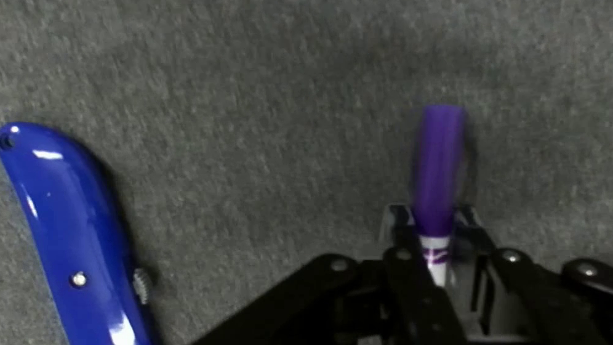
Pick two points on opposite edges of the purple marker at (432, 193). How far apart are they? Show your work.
True size ≈ 1.4 cm
Edges: (414, 192), (454, 196)
Apparent size = √((454 − 414)² + (196 − 192)²) = 40 px
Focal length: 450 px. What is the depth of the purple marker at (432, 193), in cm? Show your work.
Distance from the camera = focal length × true size / apparent size = 450 × 1.4 / 40 = 15.8 cm
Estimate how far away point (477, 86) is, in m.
0.16
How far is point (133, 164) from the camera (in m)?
0.17
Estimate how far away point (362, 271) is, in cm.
12.7
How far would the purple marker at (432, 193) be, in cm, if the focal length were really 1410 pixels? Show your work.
Distance from the camera = focal length × true size / apparent size = 1410 × 1.4 / 40 = 49.3 cm
